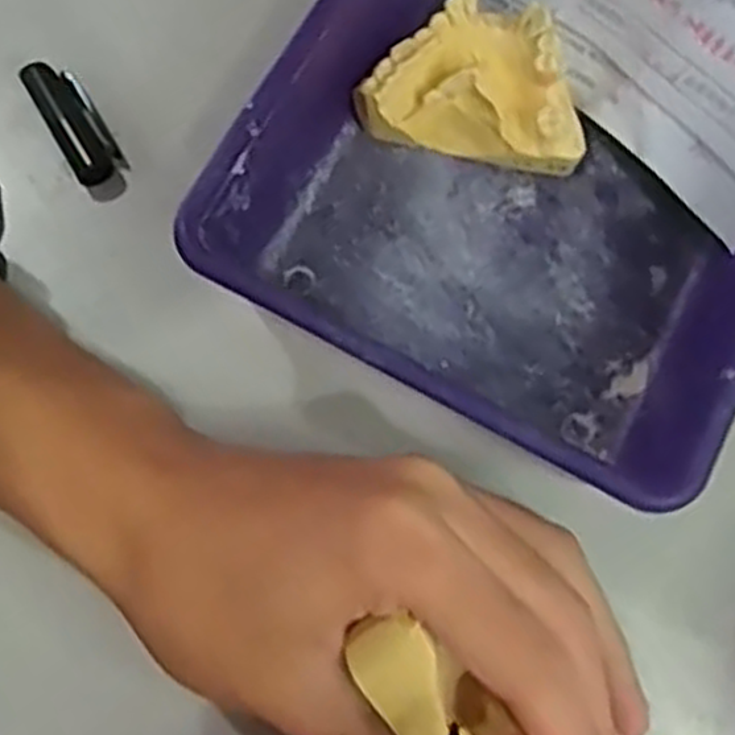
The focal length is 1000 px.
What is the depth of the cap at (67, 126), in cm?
35.0
